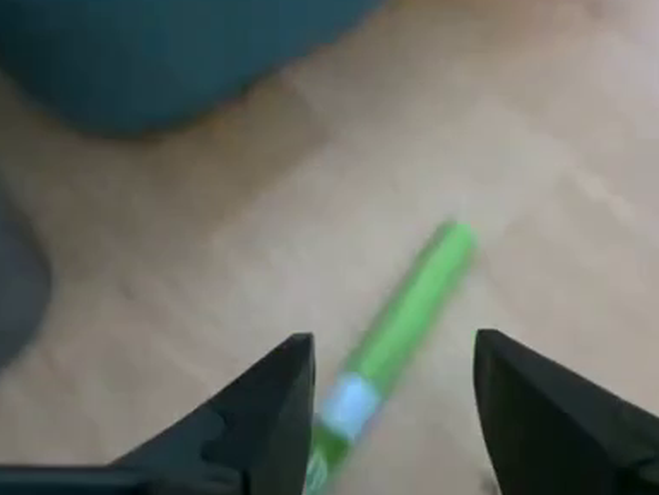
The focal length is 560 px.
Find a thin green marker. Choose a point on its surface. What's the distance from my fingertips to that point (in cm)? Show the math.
Where the fingertips would meet: at (390, 354), depth ≈ 10.9 cm
Thin green marker: at (385, 355), depth ≈ 13.5 cm
Ahead = object depth - fingertip depth = 13.5 - 10.9 = 2.6 cm
Right of the fingertips ≈ 0.2 cm
Down from the fingertips ≈ 0.5 cm
Straight-line distance = √(ahead² + right² + down²) = √(2.6² + 0.2² + 0.5²) = 2.7 cm
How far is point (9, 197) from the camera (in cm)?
15.2
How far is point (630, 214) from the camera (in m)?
0.155
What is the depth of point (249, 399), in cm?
7.5
